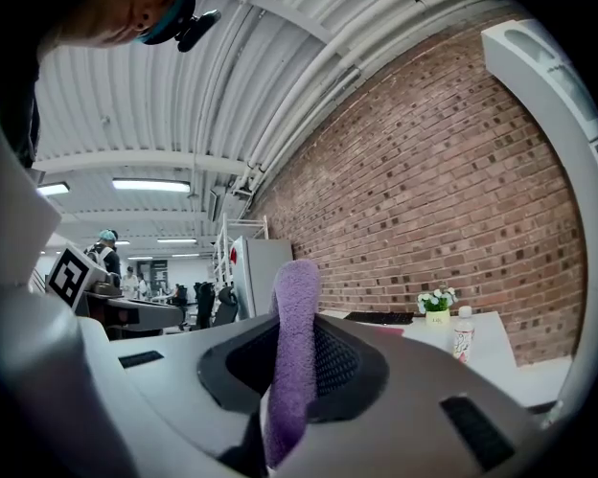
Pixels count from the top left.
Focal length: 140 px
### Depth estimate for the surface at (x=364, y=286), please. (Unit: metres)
0.956 metres

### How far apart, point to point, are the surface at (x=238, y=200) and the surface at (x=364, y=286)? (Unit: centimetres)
245.9 centimetres

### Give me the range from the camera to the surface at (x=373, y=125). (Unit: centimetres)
85.5 centimetres

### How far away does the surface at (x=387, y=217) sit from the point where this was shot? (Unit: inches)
32.8 inches

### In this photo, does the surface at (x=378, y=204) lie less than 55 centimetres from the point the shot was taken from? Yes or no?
no

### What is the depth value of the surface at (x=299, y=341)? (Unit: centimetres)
8.0 centimetres

